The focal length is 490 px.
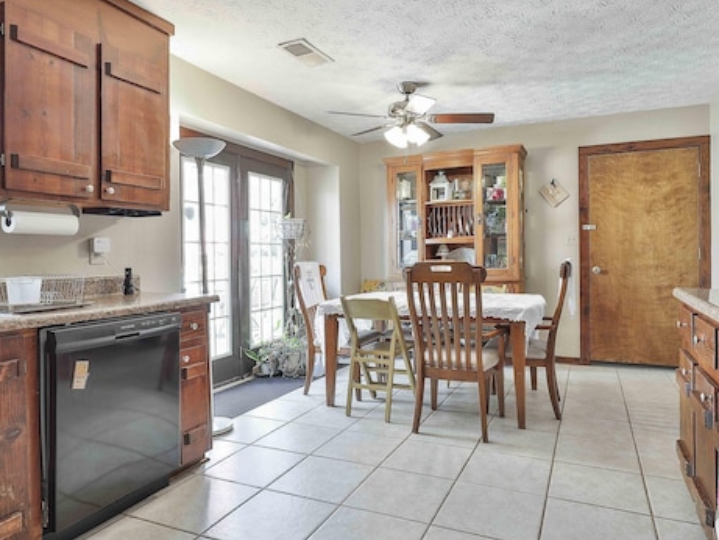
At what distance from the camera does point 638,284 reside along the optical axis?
14.8ft

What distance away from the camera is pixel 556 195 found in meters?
4.81

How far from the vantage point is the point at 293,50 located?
3.08 meters

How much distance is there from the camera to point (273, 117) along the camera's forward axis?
422cm

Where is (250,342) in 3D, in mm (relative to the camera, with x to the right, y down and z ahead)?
(-979, 648, 4465)

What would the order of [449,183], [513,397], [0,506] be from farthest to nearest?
[449,183] → [513,397] → [0,506]

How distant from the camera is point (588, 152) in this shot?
4.67 metres

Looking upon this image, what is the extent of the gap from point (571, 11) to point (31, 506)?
10.9 ft

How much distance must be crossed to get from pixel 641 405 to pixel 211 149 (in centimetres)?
336

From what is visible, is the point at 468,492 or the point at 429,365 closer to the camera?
the point at 468,492

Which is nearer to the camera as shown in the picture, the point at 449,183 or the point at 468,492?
the point at 468,492

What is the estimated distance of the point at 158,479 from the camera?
231 cm

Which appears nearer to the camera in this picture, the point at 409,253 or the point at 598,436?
the point at 598,436

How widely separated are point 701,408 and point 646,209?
321cm

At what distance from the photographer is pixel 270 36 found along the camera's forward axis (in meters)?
2.89

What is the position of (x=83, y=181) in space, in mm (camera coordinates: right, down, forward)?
(-1304, -421, 2344)

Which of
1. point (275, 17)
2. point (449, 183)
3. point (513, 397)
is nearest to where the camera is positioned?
point (275, 17)

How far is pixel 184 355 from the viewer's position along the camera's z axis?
2.48m

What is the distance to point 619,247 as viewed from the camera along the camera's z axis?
4.57m

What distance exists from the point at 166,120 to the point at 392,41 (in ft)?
4.65

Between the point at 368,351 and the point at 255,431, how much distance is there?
871 mm

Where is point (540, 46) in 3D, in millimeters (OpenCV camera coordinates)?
(1150, -1422, 3006)

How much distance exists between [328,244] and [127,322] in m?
3.25
